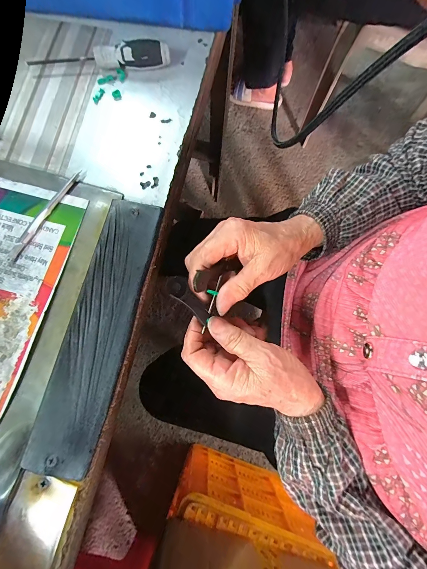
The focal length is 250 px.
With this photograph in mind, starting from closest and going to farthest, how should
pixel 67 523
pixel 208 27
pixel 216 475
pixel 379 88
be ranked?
pixel 67 523 < pixel 208 27 < pixel 216 475 < pixel 379 88

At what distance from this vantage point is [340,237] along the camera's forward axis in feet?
0.881

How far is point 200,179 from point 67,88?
76.2 centimetres

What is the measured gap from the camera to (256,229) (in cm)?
22.0

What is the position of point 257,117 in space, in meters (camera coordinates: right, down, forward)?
(0.194, -0.732, 1.102)

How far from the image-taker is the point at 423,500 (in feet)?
0.547

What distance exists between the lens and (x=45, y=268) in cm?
22.7

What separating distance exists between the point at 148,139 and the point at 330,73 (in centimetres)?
91.3

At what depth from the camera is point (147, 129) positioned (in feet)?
0.876

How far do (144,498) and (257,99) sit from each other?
60.36 inches

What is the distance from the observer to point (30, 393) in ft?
0.670

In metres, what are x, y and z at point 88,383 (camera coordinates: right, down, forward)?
(-0.099, 0.079, 0.200)

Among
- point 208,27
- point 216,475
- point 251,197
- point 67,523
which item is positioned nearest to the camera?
point 67,523

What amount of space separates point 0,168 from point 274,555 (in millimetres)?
758

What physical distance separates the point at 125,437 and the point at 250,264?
0.805m

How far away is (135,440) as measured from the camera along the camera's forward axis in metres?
0.790

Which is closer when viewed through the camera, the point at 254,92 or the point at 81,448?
the point at 81,448

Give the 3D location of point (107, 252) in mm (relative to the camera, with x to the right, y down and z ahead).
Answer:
(-93, -28, 221)

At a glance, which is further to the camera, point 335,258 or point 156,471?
point 156,471

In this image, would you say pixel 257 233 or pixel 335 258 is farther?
pixel 335 258

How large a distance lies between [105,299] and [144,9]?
0.332m

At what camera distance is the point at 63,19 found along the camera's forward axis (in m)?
0.298

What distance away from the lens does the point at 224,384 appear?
203 mm
